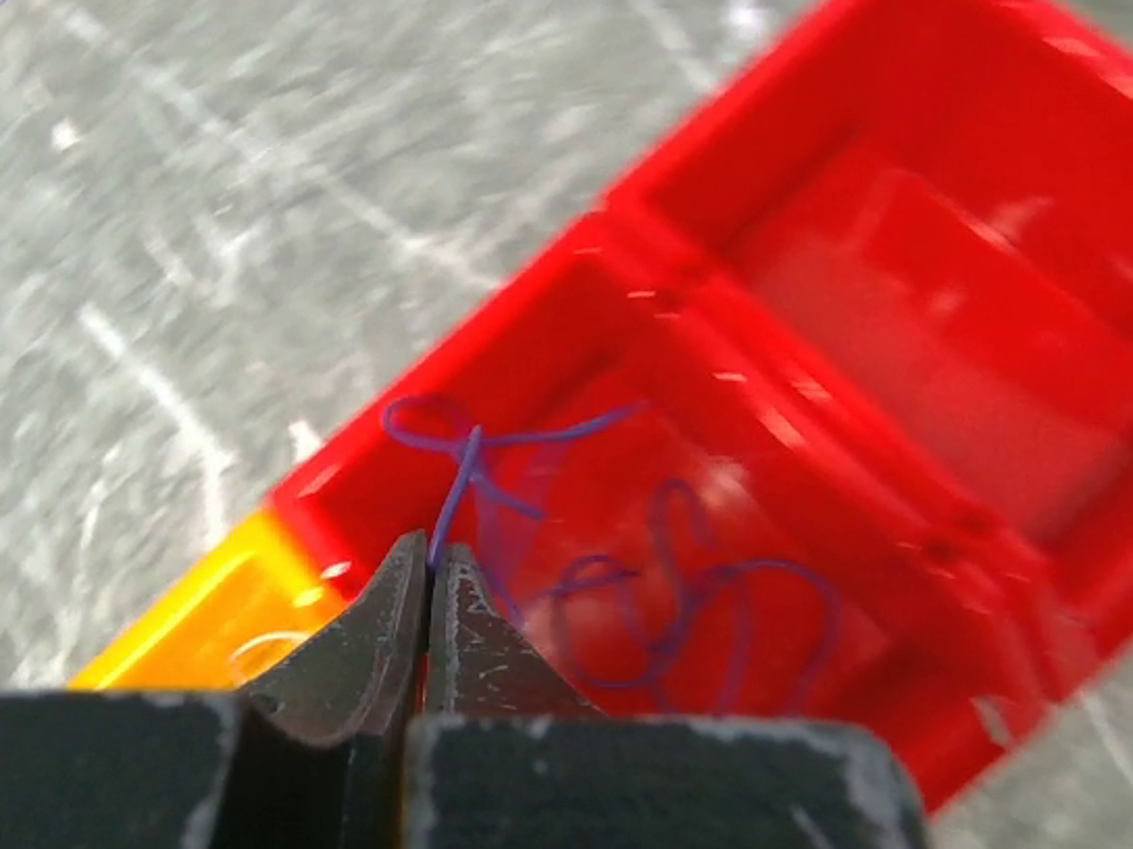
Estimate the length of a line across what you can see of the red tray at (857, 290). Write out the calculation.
True size ≈ 17.3 cm
Edges: (615, 190), (1066, 694)
Size in the image = √((1066 − 615)² + (694 − 190)²) = 676 px
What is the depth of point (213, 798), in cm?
3.5
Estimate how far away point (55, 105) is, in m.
0.369
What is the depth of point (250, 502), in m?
0.308
